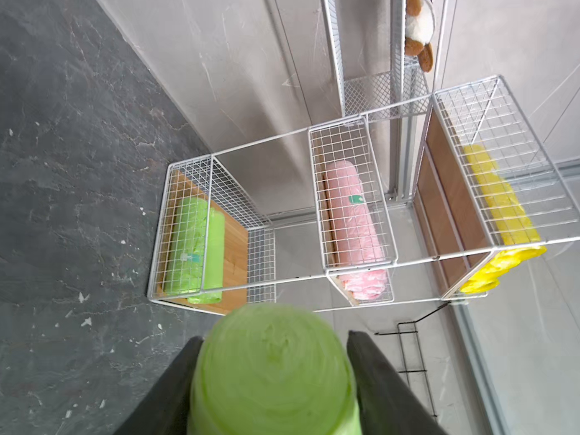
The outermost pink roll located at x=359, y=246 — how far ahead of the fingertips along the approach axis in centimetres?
19.8 cm
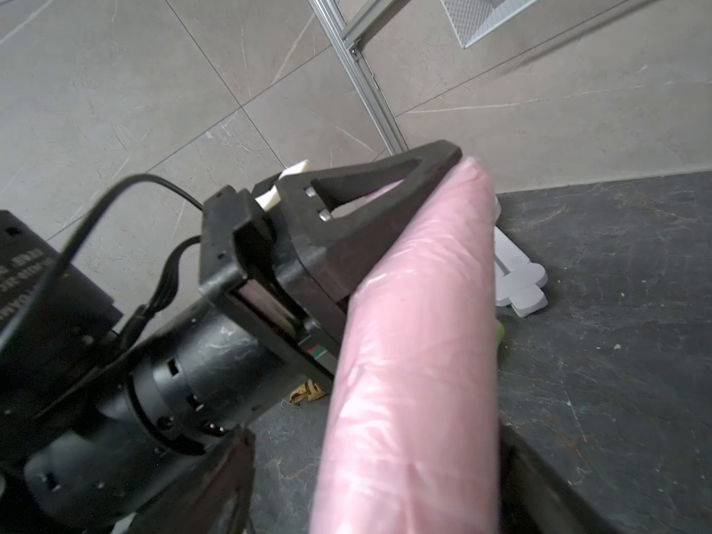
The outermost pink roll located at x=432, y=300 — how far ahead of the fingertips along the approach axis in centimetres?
1.1 cm
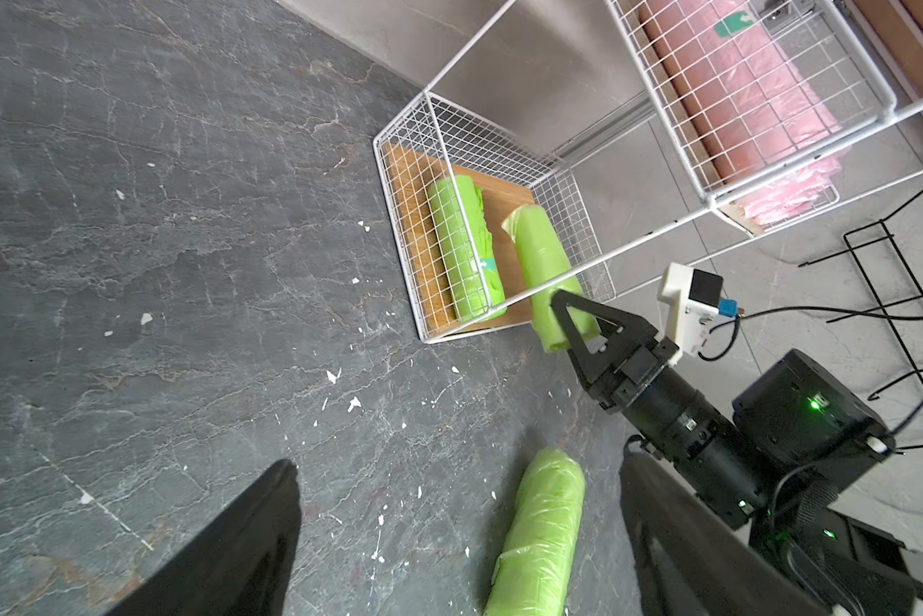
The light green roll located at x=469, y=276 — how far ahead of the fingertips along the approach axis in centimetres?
22.6 cm
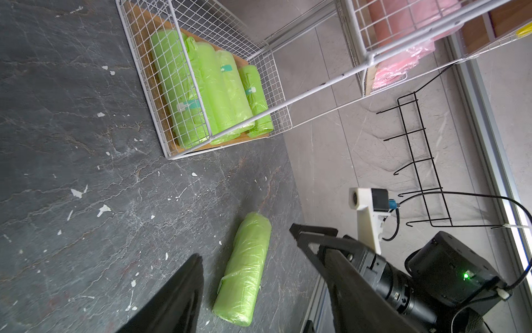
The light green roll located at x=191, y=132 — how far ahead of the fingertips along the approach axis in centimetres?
15.3 cm
